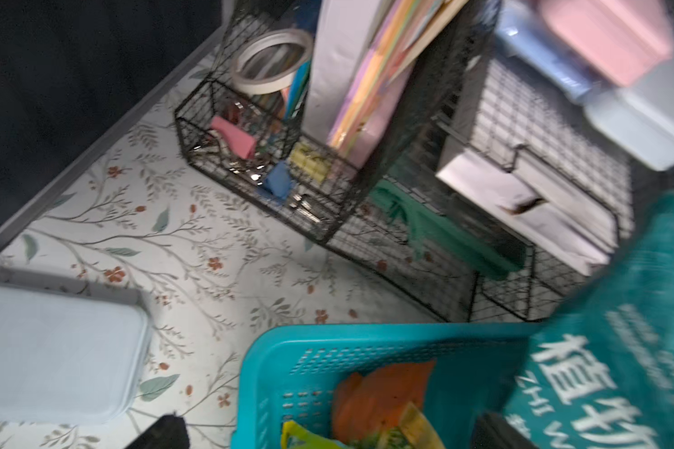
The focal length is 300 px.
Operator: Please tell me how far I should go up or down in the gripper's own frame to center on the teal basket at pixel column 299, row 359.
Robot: down: 0.10 m
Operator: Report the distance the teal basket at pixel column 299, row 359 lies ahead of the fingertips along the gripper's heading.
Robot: about 0.13 m
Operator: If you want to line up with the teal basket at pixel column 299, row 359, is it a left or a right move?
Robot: left
